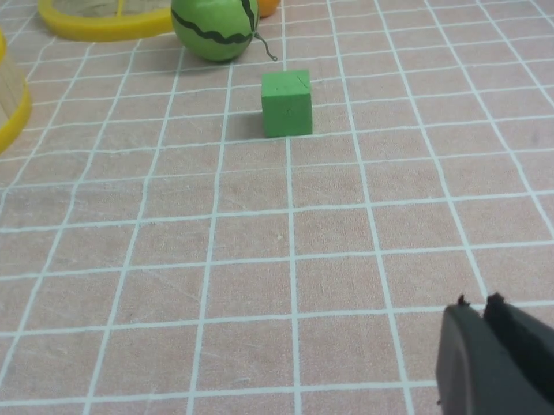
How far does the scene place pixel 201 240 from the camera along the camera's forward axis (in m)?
0.315

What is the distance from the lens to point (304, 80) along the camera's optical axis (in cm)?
37.8

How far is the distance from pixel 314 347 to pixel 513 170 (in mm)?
181

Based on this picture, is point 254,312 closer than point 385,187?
Yes

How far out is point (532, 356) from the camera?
0.292 feet

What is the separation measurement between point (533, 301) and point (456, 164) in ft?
0.369

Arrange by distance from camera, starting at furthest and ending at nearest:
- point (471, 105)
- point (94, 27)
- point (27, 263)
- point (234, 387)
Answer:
point (94, 27) > point (471, 105) > point (27, 263) > point (234, 387)

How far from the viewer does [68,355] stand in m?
0.262

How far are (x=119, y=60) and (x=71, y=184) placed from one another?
19.0 cm

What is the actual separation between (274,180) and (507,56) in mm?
242

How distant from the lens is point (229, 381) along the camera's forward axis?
0.799 feet

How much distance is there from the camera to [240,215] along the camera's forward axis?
32.7cm

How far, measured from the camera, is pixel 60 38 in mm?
562

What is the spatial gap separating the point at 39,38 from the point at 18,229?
0.316 metres

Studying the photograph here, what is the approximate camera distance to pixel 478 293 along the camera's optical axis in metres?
0.268

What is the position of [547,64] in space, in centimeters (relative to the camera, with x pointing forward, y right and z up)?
(42.9, 21.8, 11.6)

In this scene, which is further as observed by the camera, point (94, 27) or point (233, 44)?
point (94, 27)

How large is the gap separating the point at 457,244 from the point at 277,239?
10.1 cm

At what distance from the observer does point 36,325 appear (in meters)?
0.279

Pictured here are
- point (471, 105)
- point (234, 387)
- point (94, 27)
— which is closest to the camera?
point (234, 387)

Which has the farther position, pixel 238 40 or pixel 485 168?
pixel 238 40

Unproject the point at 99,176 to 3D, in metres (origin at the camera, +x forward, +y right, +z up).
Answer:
(0.372, -0.126, 0.022)

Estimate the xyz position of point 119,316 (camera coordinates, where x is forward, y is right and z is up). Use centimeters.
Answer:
(27.8, -8.4, -5.8)
